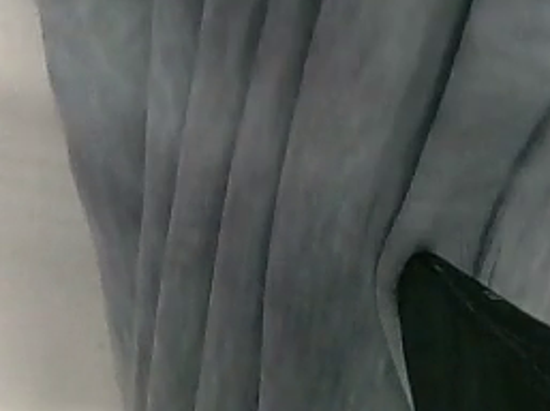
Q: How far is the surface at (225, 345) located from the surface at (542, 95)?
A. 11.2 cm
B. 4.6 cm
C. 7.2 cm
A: C.
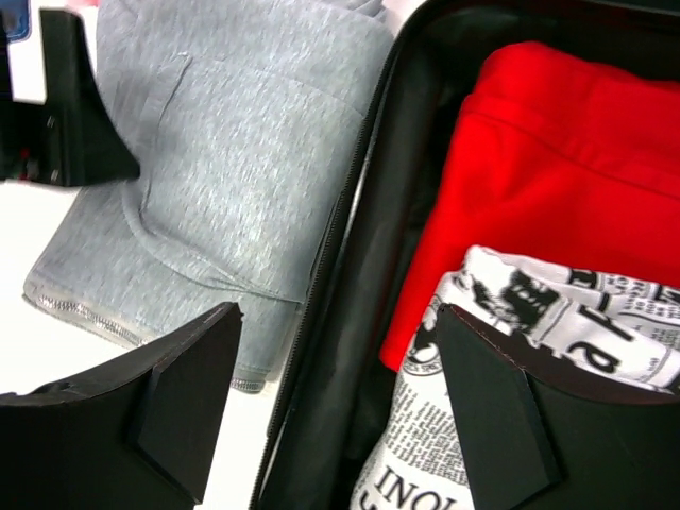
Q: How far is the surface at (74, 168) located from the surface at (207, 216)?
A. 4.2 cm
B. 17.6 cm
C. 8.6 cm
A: C.
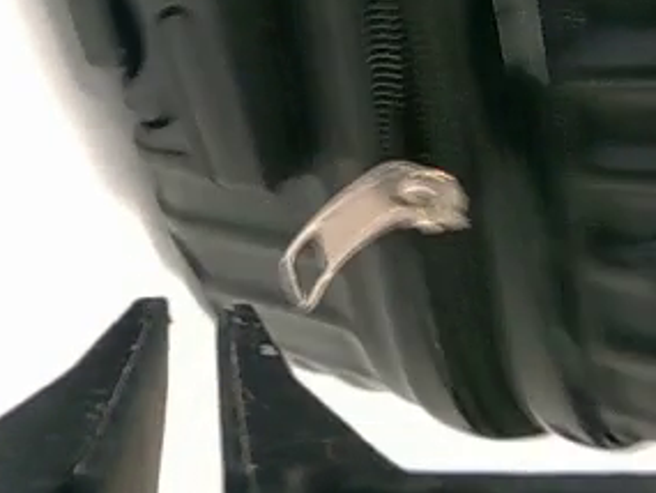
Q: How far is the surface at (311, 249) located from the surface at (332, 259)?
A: 0.8 cm
